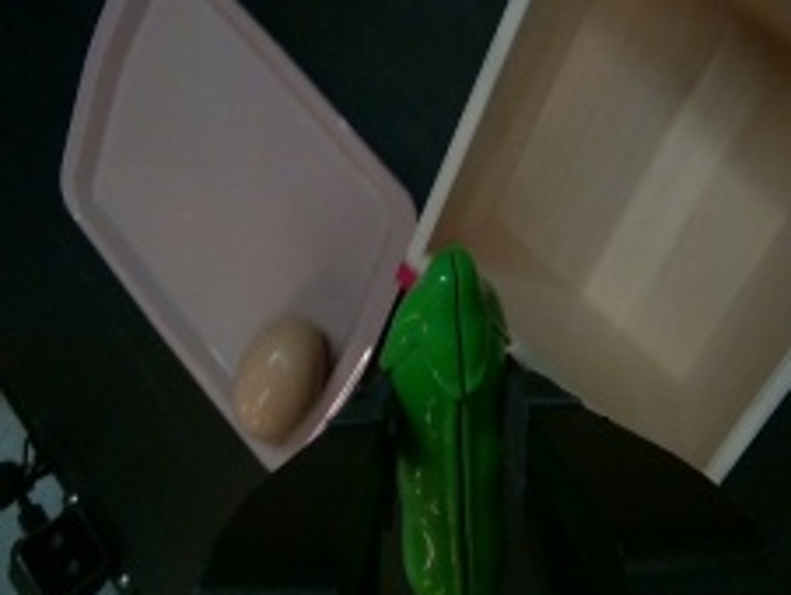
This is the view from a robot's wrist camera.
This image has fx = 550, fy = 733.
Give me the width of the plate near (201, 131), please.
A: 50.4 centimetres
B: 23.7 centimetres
B
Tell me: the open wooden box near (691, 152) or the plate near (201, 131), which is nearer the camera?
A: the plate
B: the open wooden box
B
